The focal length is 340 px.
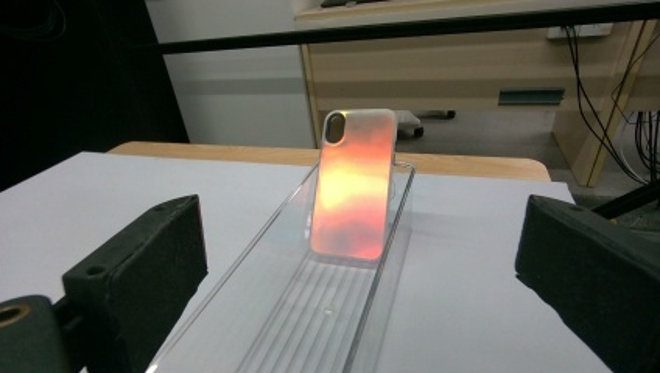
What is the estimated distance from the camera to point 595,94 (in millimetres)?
1182

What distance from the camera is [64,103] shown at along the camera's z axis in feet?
4.244

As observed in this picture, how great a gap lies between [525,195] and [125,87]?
1.574 meters

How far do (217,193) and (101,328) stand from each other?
41.8cm

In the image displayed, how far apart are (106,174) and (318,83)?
3.642ft

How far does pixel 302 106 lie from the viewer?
158.0cm

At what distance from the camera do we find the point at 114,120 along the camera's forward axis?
1.458 m

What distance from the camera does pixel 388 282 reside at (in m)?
0.241

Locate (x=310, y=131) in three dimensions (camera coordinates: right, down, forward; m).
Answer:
(-0.090, -0.264, 1.644)

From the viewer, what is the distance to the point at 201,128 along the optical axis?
1851 millimetres

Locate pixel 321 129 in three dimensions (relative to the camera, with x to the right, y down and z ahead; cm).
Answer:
(-3.8, -27.5, 166.5)

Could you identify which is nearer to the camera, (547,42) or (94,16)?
(547,42)

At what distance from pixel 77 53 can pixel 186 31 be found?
0.431 m

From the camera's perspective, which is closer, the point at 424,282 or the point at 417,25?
the point at 424,282

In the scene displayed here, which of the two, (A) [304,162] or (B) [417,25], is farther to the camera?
(B) [417,25]

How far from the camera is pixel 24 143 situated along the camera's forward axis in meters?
1.190

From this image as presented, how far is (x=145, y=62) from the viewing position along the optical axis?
145.1 cm
